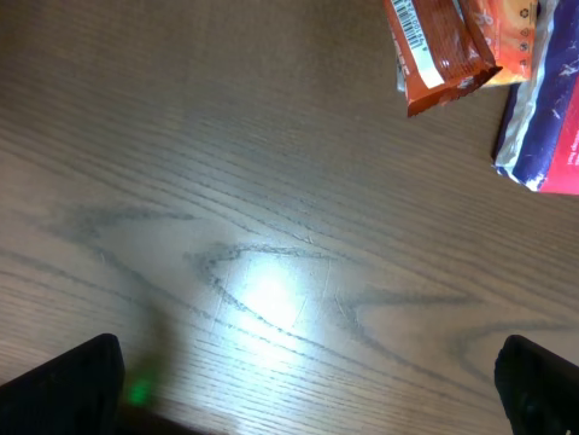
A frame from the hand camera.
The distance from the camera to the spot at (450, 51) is 195 mm.
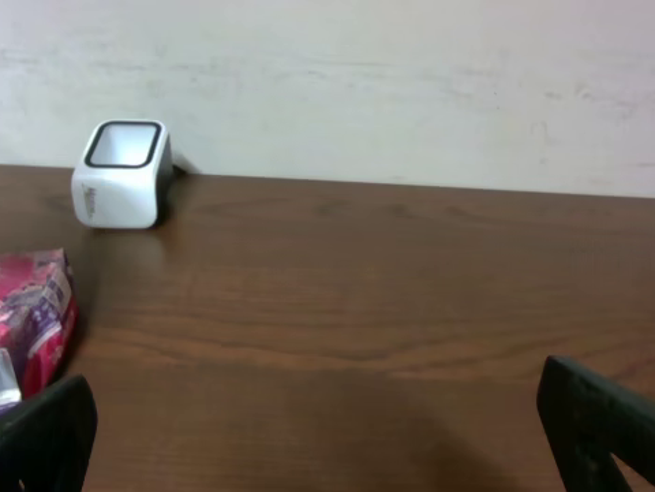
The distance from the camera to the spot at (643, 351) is 360 mm.
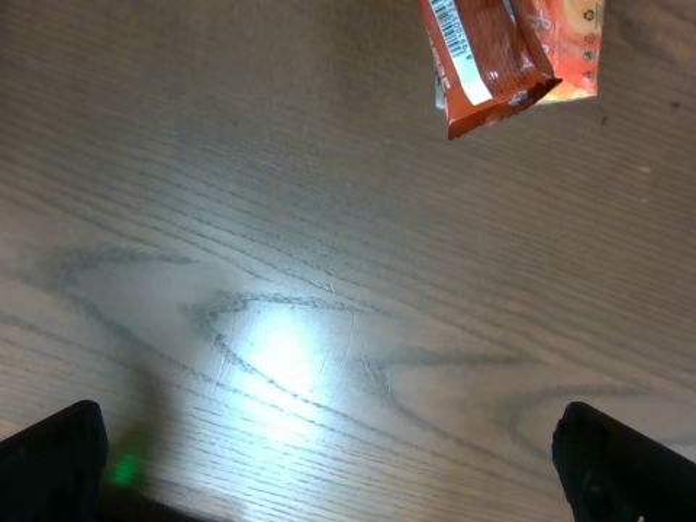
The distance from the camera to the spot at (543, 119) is 257 mm.
